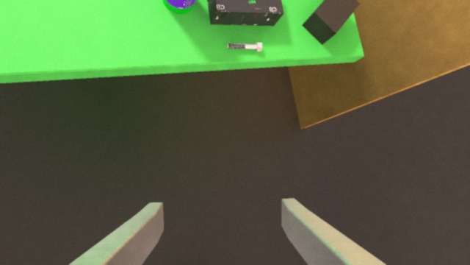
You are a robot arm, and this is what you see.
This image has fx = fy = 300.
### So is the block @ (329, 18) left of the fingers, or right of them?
Right.

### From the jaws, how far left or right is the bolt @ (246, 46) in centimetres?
My estimate is 3.6 cm right.

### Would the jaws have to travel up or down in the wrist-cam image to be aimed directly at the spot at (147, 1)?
Camera frame says up.

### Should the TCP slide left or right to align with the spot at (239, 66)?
Right, no doubt.

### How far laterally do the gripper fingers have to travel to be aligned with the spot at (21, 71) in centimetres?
Best guess: 24.2 cm left.

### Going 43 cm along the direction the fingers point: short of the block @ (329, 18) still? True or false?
False

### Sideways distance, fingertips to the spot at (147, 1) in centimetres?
My estimate is 10.6 cm left.

